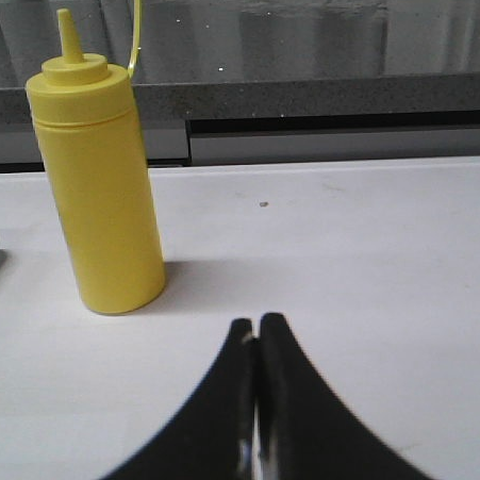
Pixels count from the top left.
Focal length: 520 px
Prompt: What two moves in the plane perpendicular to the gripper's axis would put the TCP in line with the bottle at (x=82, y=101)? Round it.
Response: Shift 4 in left and 1 in up.

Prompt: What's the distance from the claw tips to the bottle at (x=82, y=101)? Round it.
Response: Looks like 9 in.

